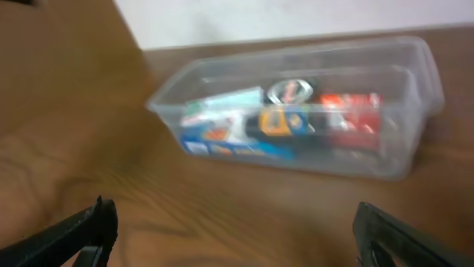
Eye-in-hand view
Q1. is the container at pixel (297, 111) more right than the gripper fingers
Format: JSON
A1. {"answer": true}

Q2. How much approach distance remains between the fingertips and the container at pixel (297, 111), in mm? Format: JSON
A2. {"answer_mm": 145}

